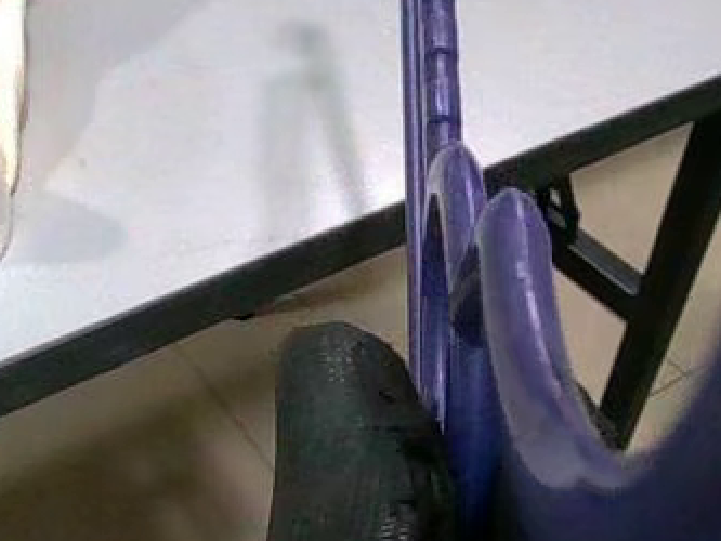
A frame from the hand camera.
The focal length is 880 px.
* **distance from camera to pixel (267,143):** 10.1in
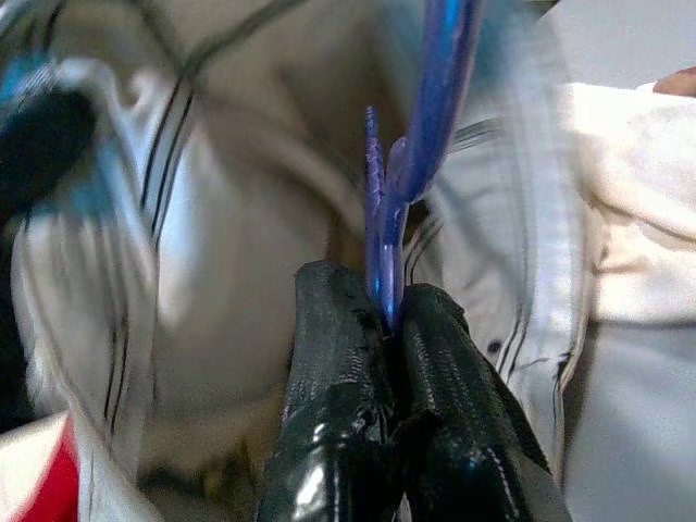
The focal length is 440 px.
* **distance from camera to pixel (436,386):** 2.5in
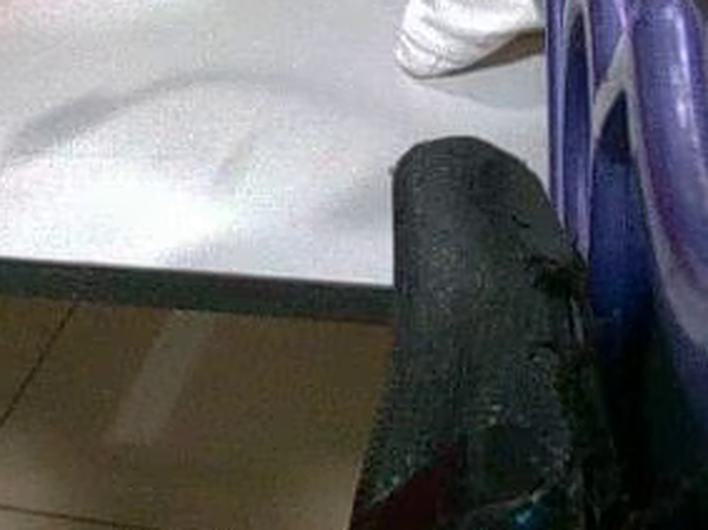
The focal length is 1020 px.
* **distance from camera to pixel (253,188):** 10.7in
